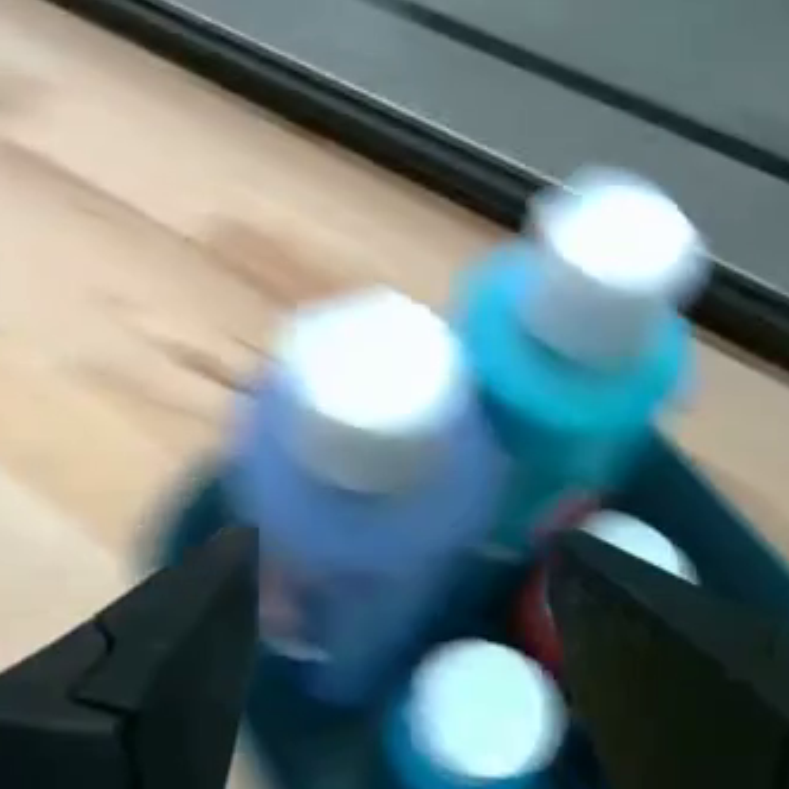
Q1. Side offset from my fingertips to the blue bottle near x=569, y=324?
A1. right: 3 cm

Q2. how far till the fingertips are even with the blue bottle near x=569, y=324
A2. 4 cm

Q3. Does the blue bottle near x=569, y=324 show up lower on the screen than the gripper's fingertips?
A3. no

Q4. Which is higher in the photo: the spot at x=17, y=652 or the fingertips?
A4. the fingertips

